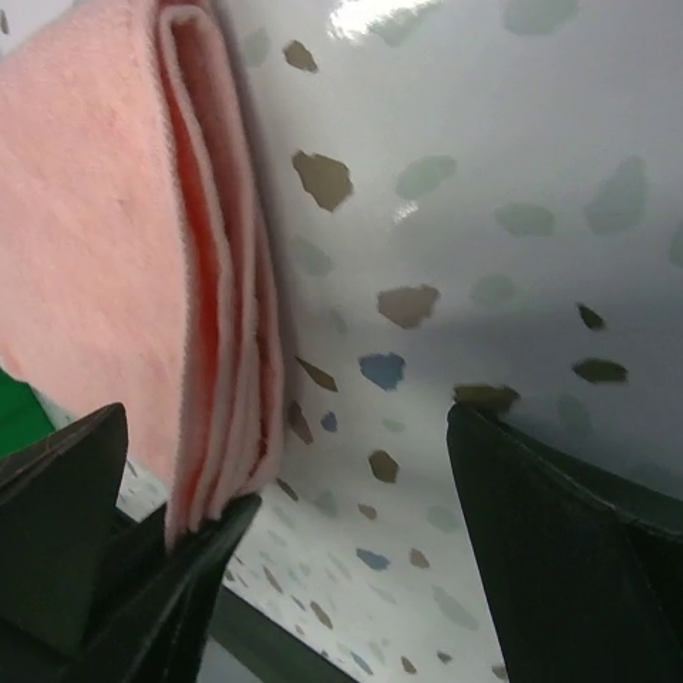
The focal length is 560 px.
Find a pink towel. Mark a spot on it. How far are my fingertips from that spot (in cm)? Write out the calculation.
Where the fingertips would meet: pixel (287, 417), depth ≈ 14.9 cm
Pink towel: pixel (80, 178), depth ≈ 19.5 cm
Forward = object depth - fingertip depth = 19.5 - 14.9 = 4.6 cm
Right of the fingertips ≈ -7.3 cm
Down from the fingertips ≈ -7.8 cm
Straight-line distance = √(forward² + right² + down²) = √(4.6² + (-7.3)² + (-7.8)²) = 11.6 cm
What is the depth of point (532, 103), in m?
0.10
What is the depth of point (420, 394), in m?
0.16
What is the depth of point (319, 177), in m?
0.14
